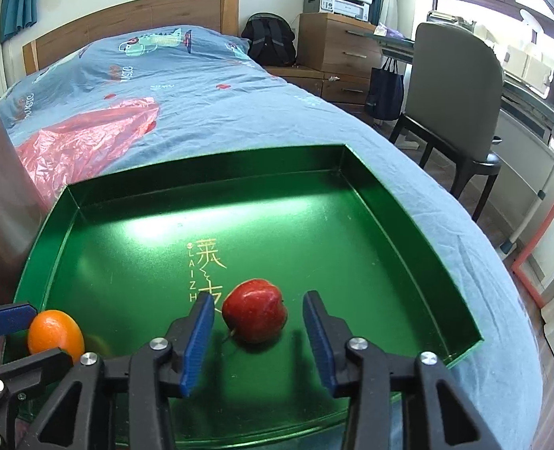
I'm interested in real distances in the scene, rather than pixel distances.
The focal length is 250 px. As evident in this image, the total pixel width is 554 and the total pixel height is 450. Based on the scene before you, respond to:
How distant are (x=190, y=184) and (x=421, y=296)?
0.22m

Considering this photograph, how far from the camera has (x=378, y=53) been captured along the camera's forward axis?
4.193 ft

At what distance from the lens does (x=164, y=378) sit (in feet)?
0.20

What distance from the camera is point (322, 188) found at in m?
0.23

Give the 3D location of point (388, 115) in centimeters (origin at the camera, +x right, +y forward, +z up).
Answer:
(72.1, 133.4, 69.7)

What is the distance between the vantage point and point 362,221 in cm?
20.3

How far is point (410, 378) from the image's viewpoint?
0.06 metres

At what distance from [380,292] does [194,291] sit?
126mm

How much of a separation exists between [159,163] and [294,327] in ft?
0.58

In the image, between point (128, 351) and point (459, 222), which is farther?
point (459, 222)

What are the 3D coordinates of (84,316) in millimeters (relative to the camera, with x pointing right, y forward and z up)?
(-133, 122, -64)

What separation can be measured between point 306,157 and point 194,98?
14.11 inches

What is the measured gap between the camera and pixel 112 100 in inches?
19.71

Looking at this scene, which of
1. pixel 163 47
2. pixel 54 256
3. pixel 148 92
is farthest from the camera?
pixel 163 47

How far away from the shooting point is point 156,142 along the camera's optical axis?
0.28m

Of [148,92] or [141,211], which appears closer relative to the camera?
[141,211]

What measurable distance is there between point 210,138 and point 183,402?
0.957 ft

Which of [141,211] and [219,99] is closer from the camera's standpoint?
[141,211]

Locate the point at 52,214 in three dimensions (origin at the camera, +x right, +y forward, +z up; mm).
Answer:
(-200, 151, 12)

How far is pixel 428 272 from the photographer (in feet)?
0.48

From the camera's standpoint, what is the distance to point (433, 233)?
0.624ft

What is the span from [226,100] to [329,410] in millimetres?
500

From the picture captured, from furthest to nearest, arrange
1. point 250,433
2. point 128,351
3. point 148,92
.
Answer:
point 148,92, point 128,351, point 250,433
